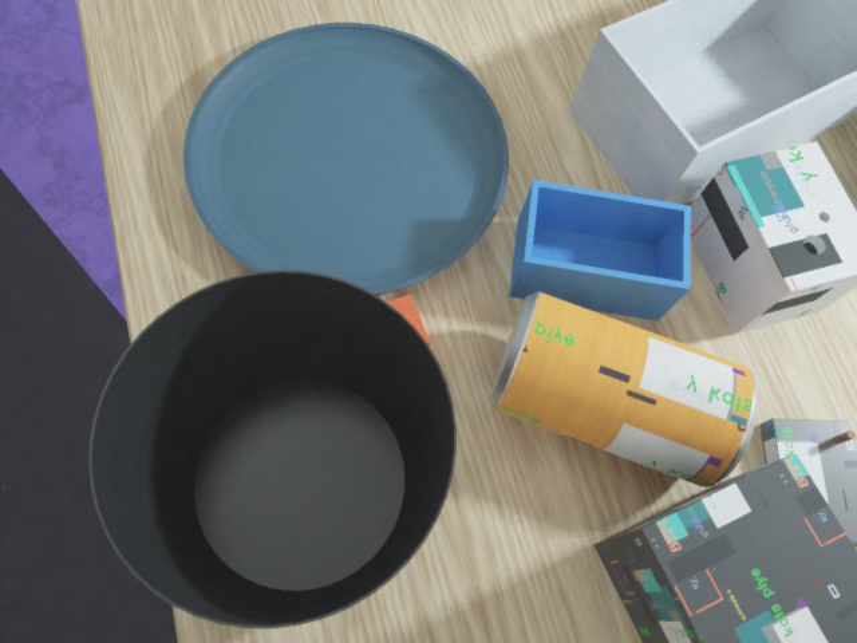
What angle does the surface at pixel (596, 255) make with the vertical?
90 deg
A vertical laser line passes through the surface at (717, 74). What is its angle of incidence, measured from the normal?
0 deg
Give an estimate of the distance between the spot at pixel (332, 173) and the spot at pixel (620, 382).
0.219 m
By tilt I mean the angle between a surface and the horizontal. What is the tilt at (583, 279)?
90 deg
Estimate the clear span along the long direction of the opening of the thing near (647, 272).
0.083 m
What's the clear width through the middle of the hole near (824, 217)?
0.006 m
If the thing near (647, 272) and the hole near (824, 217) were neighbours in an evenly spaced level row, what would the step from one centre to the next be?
0.115 m
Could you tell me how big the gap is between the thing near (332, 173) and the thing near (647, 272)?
0.013 m
